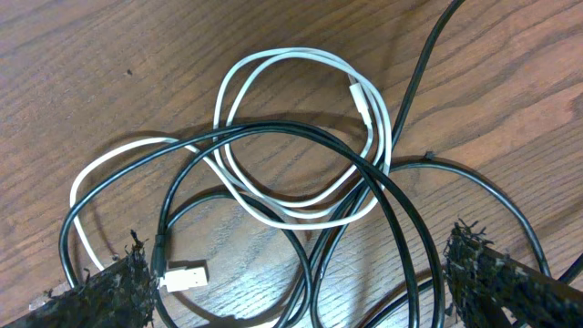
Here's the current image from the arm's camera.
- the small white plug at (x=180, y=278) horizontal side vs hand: left
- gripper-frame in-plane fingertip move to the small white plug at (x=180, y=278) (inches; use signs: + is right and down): (-2.8, 3.1)
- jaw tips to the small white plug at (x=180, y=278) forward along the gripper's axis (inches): 2.8
